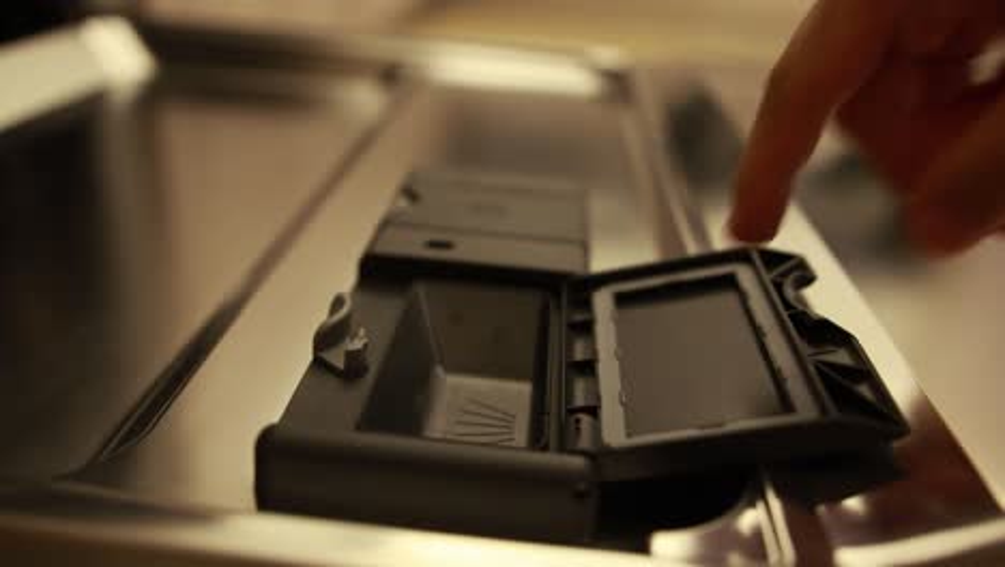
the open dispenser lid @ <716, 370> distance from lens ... 0.355 meters.
